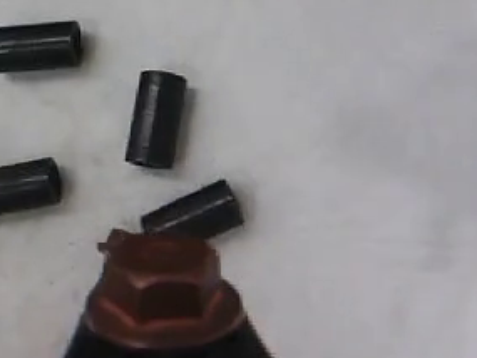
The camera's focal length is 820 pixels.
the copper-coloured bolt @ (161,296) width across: 0.020 meters
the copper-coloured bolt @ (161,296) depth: 0.100 meters
